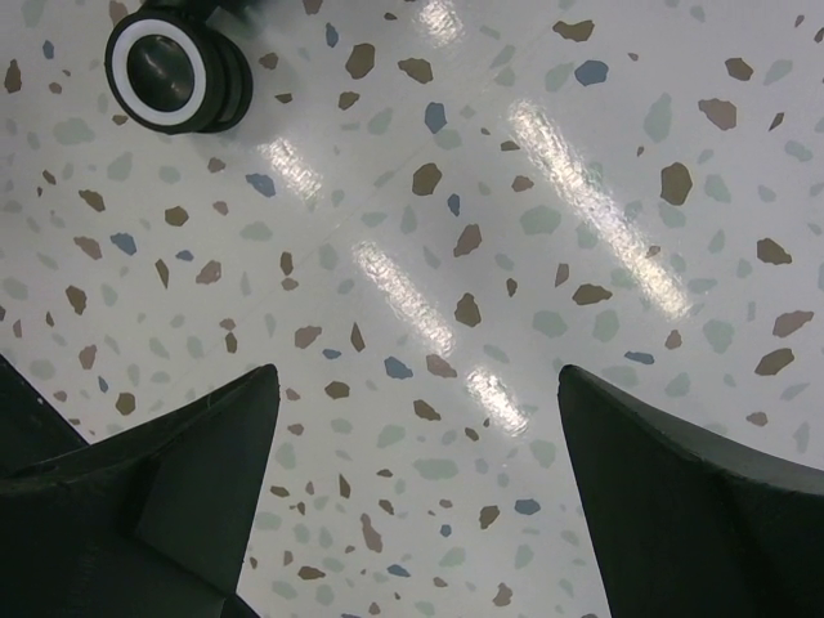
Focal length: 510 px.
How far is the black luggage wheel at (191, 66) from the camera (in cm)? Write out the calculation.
Real size ≈ 6.8 cm
Edge pixels: (106, 66), (249, 66)
Size in pixels = 249 - 106 = 143 px
Depth = focal length × real size / size in pixels = 510 × 6.8 / 143 = 24.3 cm
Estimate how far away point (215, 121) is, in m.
0.269
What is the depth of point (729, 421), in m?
0.286
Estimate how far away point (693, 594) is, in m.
0.077
